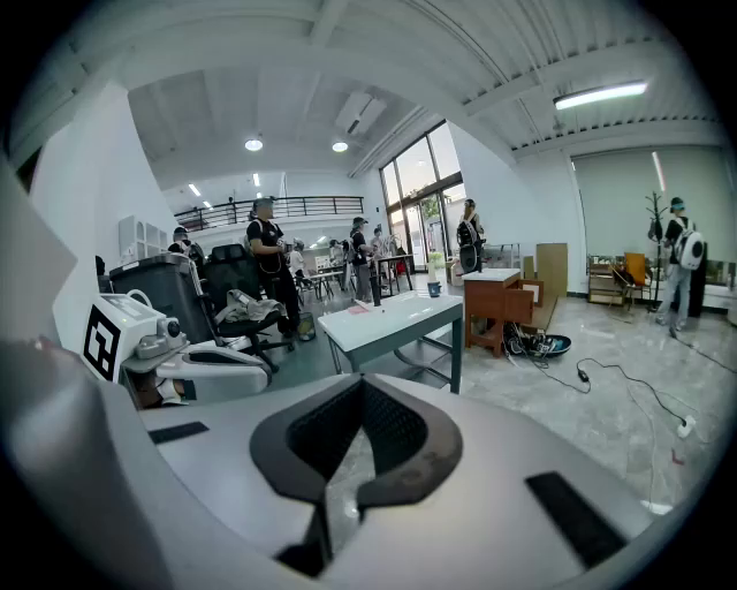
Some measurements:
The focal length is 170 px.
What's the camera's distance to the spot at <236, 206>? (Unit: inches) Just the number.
194.9
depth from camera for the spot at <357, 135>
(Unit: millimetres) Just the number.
4928
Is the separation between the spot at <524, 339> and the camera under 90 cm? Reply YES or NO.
NO
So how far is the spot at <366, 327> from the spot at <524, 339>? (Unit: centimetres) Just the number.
181.6
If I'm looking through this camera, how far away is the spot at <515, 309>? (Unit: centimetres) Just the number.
118.5
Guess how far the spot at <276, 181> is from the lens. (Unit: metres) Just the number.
5.428
